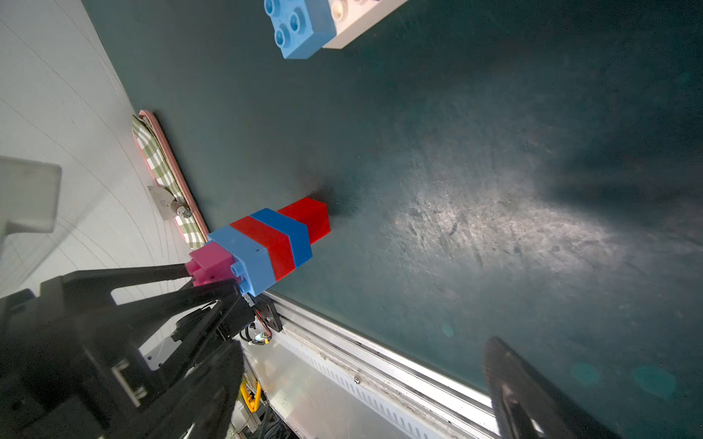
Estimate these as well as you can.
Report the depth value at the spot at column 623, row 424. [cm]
14.4 cm
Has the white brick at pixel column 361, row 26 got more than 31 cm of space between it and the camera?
no
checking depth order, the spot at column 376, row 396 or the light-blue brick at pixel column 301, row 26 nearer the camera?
the light-blue brick at pixel column 301, row 26
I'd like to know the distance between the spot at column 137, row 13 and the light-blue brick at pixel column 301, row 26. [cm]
43.8 cm
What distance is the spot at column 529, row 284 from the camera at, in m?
0.150 m
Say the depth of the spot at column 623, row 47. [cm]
9.6 cm
